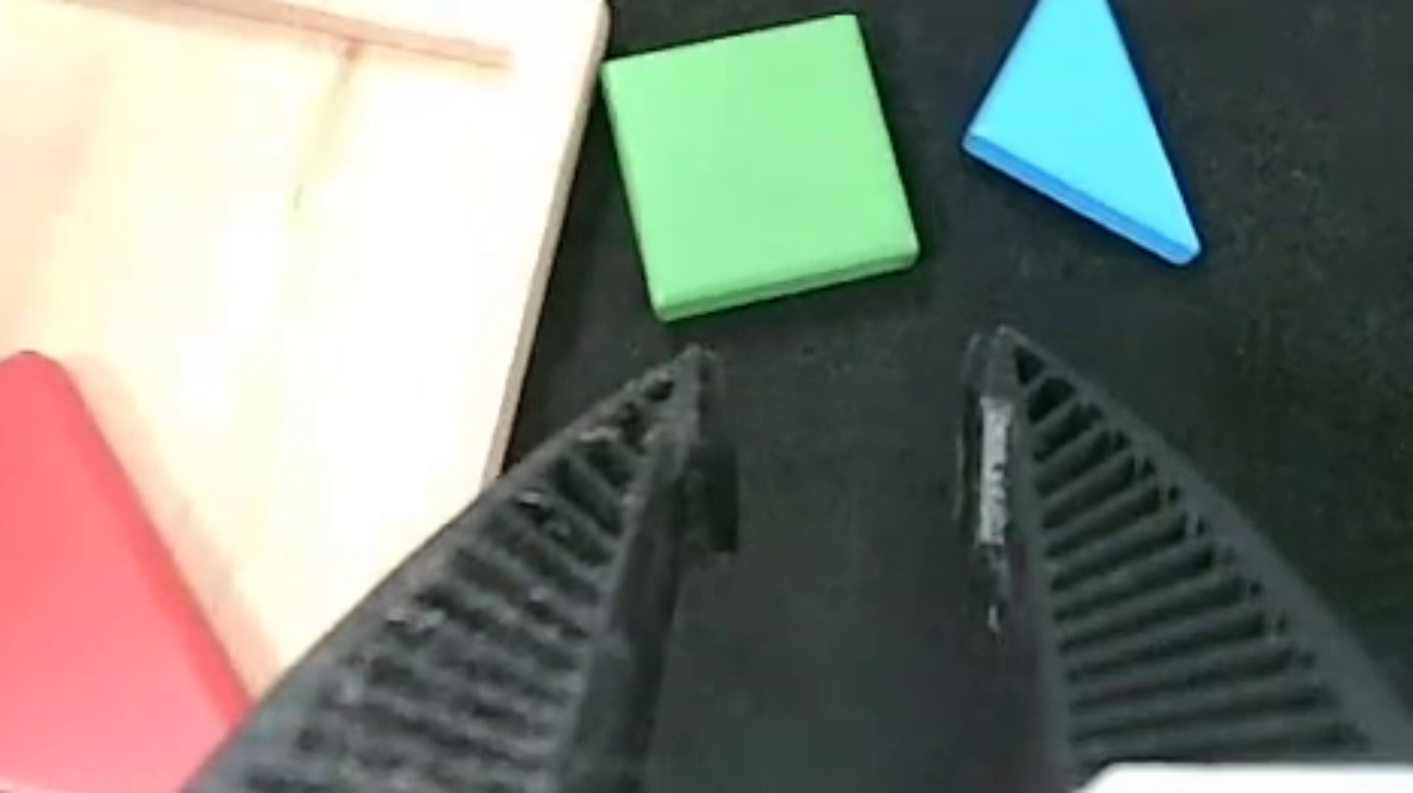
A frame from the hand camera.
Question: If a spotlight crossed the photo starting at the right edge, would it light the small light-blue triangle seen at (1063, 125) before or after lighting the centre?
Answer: before

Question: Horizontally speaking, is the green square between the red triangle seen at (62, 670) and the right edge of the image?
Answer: yes

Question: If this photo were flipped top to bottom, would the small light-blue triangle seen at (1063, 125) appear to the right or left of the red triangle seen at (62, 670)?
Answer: right

